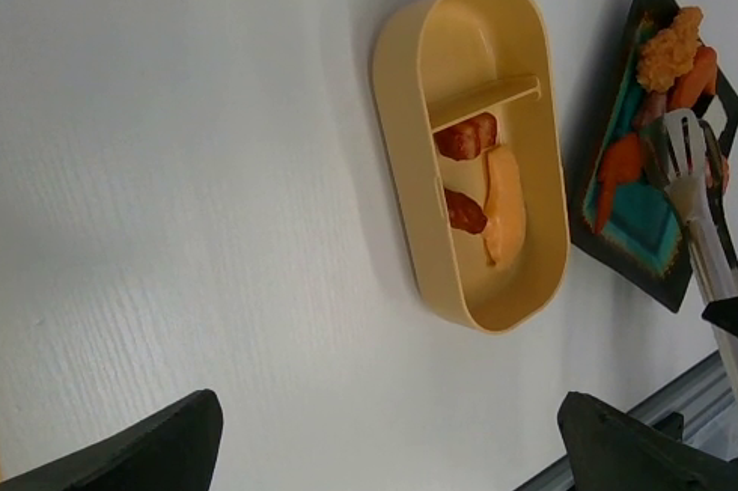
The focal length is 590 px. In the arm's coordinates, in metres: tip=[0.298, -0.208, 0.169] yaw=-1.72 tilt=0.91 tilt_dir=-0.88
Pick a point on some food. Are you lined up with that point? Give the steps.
Food: pixel (461, 142)
Spot straight below the gripper: (170, 307)
Error right in the picture ≈ 0.158 m
Error up in the picture ≈ 0.078 m
Picture right, in the arm's axes = (cos(yaw), sin(yaw)) = (cos(-1.72), sin(-1.72)) = (-0.149, -0.989)
Picture up, in the arm's axes = (-sin(yaw), cos(yaw)) = (0.989, -0.149)
Move = error right * picture right + error up * picture up = 0.158 * (-0.149, -0.989) + 0.078 * (0.989, -0.149) = (0.054, -0.168) m
Goal = tip + move = (0.298, -0.208) + (0.054, -0.168) = (0.352, -0.376) m
Distance to move = sqrt(0.054^2 + (-0.168)^2) = 0.176 m
Lined up (within 0.02 m)? 0.176 >= 0.02, so no
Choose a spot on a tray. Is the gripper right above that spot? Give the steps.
Tray: pixel (461, 53)
Spot straight below the gripper: (170, 307)
Error right in the picture ≈ 0.173 m
Error up in the picture ≈ 0.130 m
Picture right, in the arm's axes = (cos(yaw), sin(yaw)) = (cos(-1.72), sin(-1.72)) = (-0.149, -0.989)
Picture up, in the arm's axes = (-sin(yaw), cos(yaw)) = (0.989, -0.149)
Move = error right * picture right + error up * picture up = 0.173 * (-0.149, -0.989) + 0.130 * (0.989, -0.149) = (0.103, -0.190) m
Goal = tip + move = (0.298, -0.208) + (0.103, -0.190) = (0.401, -0.398) m
Distance to move = sqrt(0.103^2 + (-0.190)^2) = 0.216 m
Lined up (within 0.02 m)? 0.216 >= 0.02, so no
